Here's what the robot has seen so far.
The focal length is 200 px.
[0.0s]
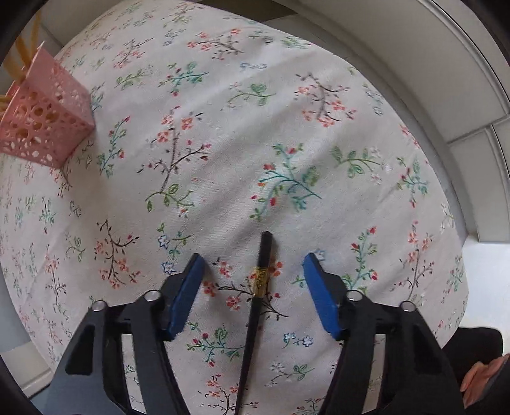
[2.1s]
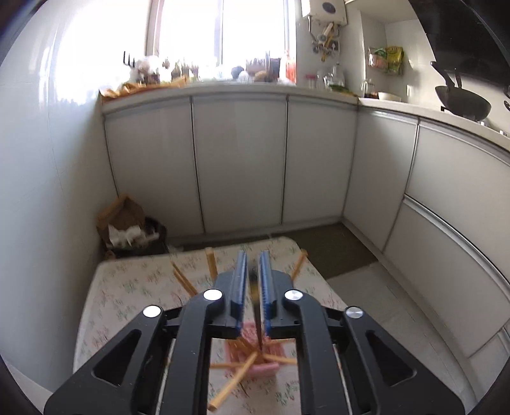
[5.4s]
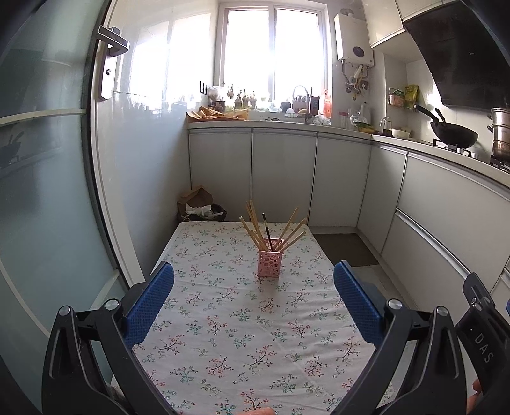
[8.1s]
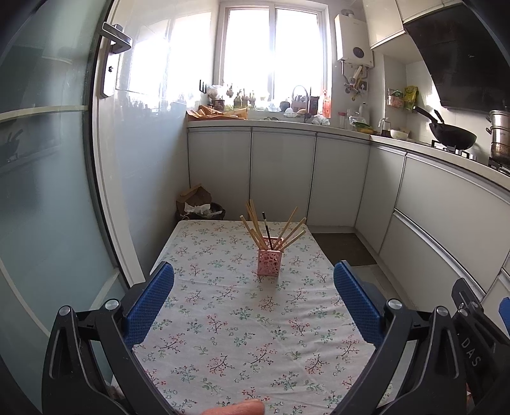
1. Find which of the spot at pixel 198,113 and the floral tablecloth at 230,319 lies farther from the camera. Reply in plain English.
My answer is the spot at pixel 198,113.
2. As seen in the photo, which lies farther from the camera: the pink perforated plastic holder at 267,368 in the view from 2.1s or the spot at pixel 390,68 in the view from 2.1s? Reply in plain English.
I'd go with the spot at pixel 390,68 in the view from 2.1s.
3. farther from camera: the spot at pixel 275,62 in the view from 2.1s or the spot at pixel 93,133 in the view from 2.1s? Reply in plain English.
the spot at pixel 275,62 in the view from 2.1s
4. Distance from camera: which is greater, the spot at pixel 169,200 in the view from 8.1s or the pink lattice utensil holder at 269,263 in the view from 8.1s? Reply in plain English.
The spot at pixel 169,200 in the view from 8.1s is deeper.
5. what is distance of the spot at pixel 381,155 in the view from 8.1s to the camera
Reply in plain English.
That's 100.1 cm.
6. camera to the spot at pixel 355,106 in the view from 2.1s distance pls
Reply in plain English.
Depth: 80.8 cm.
